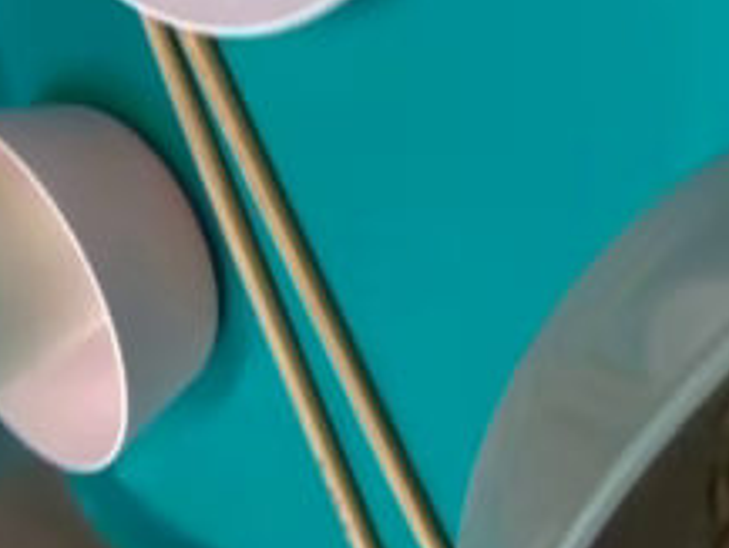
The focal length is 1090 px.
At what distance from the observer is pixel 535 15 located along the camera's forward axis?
23.3cm

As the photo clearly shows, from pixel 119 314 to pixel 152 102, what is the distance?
0.236ft

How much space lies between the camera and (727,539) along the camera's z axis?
12.6 centimetres

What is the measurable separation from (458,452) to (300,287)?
6.5cm

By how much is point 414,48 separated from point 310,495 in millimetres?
167

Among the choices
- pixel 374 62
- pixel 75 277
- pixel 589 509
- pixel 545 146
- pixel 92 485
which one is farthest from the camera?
pixel 92 485

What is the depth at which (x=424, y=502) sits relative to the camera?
322 millimetres

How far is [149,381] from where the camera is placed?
32.4 cm

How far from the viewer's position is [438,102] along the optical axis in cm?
26.1

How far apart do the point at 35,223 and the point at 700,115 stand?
7.34 inches

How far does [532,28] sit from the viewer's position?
0.235 metres

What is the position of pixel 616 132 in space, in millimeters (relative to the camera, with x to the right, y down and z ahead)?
(54, -30, 230)

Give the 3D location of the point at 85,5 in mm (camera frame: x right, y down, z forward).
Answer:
(-85, -83, 344)

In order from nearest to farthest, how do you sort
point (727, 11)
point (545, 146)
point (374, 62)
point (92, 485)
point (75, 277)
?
point (727, 11) → point (545, 146) → point (374, 62) → point (75, 277) → point (92, 485)

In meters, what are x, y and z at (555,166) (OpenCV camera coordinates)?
(0.044, -0.024, 0.245)

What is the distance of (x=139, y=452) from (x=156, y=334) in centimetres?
13.4

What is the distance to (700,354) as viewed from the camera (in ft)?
0.229

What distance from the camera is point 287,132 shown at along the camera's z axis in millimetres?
302

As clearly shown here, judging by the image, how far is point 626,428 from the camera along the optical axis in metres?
0.073

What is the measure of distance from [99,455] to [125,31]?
0.425 ft

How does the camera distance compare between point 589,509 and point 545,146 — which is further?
point 545,146

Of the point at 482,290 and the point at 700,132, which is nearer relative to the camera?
the point at 700,132
